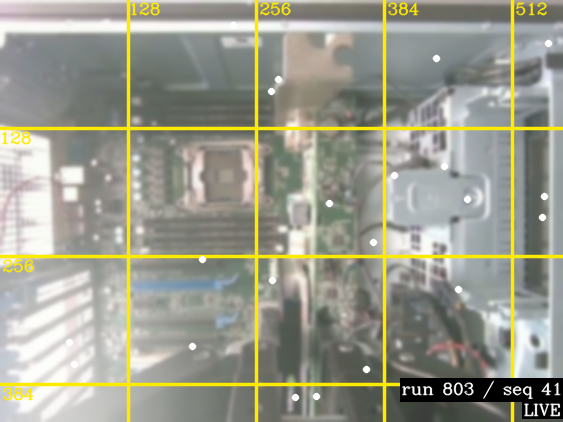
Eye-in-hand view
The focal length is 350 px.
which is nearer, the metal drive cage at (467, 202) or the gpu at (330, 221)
I'd say the metal drive cage.
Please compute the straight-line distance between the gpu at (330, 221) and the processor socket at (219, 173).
131 millimetres
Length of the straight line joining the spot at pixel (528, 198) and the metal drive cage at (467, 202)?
Looks like 57 millimetres.
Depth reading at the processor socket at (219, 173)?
It's roughly 372 millimetres from the lens.
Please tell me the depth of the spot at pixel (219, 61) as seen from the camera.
Roughly 299 millimetres.
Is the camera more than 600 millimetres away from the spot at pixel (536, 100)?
Nope
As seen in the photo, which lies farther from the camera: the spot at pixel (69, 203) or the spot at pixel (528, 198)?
Looks like the spot at pixel (69, 203).
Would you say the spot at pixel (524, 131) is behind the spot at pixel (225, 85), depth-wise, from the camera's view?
Nope
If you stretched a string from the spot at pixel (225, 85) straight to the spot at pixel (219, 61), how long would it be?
Looks like 59 millimetres.
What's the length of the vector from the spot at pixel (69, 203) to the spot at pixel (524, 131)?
Roughly 442 millimetres in a straight line.
